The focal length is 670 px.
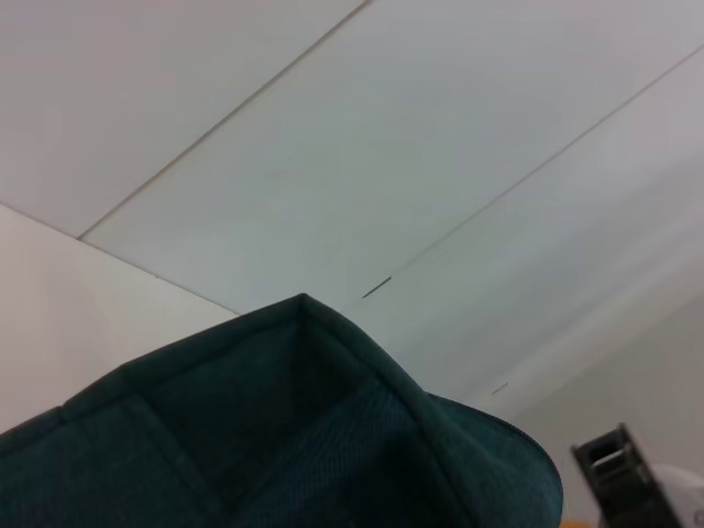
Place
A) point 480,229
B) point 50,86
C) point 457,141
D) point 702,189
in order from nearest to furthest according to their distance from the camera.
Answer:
1. point 50,86
2. point 457,141
3. point 480,229
4. point 702,189

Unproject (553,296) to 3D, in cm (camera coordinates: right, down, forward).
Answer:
(36.6, 5.1, 118.2)

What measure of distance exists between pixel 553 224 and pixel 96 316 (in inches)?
26.07

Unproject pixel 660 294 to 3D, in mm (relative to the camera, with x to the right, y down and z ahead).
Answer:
(709, 60, 1522)

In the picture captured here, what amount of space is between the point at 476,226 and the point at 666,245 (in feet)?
1.984

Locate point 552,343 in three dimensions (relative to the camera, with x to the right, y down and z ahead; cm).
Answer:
(43.6, 16.1, 141.6)

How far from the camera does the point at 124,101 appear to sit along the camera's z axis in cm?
45.9

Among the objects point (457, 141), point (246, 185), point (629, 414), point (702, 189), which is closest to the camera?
point (246, 185)

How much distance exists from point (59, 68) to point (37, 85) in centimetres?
1.7

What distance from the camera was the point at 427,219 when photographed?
2.516ft

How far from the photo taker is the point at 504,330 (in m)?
1.203

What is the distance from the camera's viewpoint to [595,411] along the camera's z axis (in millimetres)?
1752

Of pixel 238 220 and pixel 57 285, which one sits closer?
pixel 57 285

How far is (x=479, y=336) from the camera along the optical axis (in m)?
1.165

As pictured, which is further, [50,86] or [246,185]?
[246,185]

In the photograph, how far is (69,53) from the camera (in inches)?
16.31

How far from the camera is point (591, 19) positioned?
628mm

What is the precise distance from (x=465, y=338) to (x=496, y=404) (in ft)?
1.708

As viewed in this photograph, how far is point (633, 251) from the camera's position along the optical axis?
3.923ft

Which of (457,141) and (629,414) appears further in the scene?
(629,414)

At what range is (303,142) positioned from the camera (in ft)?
1.875

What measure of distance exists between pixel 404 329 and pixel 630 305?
72.4 cm

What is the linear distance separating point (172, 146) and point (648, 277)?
1146 millimetres
